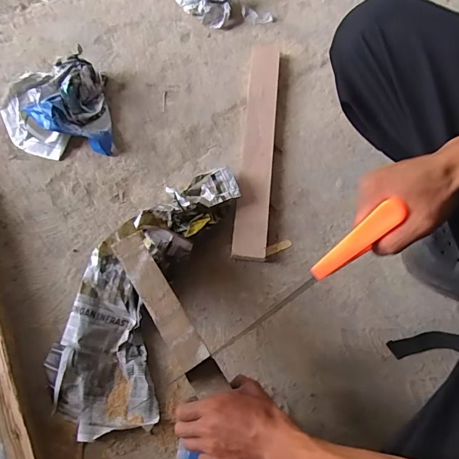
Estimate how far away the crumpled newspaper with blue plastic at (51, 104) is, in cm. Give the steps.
Edges: (0, 112), (110, 112)
Actual span ≈ 20.6 cm
Apparent span = 110 - 0 = 110 px
Focal length ≈ 380 px
Depth = focal length · actual span / apparent span = 380 · 20.6 / 110 = 71.2 cm
